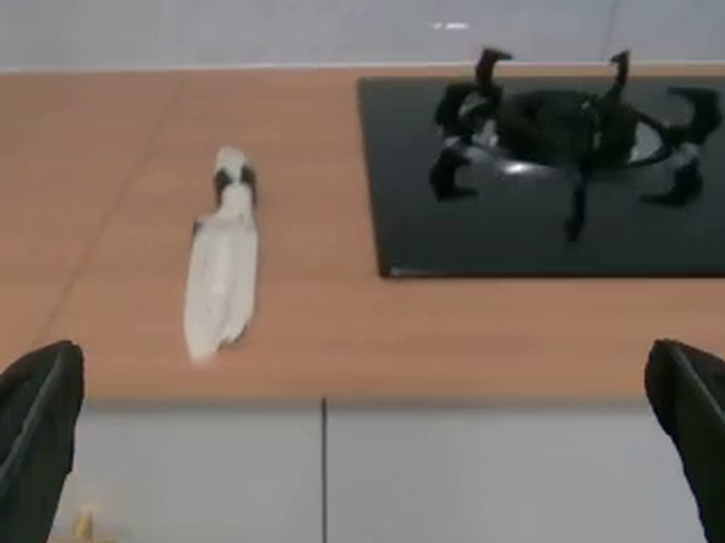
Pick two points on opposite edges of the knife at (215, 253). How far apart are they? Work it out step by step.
Real span ~ 4.6 cm
Edges: (190, 252), (259, 257)
Apparent span = sqrt((259 - 190)**2 + (257 - 252)**2) = 69 px
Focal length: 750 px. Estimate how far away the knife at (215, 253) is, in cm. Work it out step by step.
Distance = focal length * real span / apparent span = 750 * 4.6 / 69 = 50.0 cm
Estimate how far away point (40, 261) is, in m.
0.50
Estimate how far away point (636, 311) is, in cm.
43.8
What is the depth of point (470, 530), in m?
0.49
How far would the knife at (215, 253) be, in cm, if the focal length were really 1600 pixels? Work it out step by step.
Distance = focal length * real span / apparent span = 1600 * 4.6 / 69 = 106.7 cm
